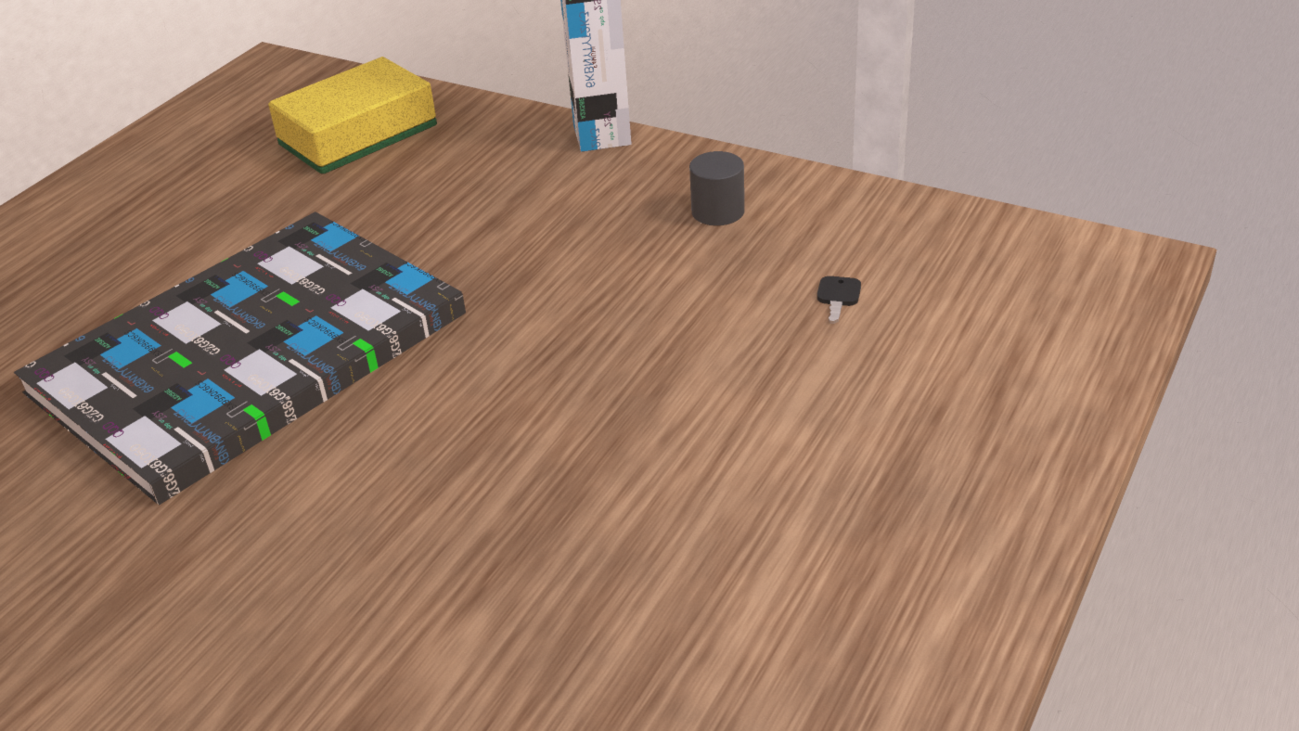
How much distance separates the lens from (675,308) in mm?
936

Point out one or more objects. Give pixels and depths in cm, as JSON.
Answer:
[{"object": "book", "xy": [237, 352], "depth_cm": 89.6}, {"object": "cylinder", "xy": [717, 187], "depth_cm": 99.1}]

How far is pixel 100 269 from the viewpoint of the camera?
3.326ft

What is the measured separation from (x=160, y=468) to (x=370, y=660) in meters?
0.20

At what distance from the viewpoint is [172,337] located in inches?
35.97

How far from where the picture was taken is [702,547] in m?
0.76

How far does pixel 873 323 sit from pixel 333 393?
349 millimetres

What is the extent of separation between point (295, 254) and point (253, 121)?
0.816 feet

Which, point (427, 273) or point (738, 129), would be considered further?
point (738, 129)

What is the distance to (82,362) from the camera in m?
0.90

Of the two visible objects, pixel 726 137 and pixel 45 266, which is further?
pixel 726 137

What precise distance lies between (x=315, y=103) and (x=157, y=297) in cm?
23.9

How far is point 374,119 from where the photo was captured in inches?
43.65

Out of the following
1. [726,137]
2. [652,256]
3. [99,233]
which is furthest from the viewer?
[726,137]

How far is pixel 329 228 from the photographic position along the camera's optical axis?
1.01 metres

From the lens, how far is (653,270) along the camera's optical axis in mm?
972

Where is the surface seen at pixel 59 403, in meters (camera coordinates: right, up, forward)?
(-0.365, -0.023, 0.867)

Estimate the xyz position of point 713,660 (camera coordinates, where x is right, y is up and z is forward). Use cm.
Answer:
(3.2, -14.8, 70.2)
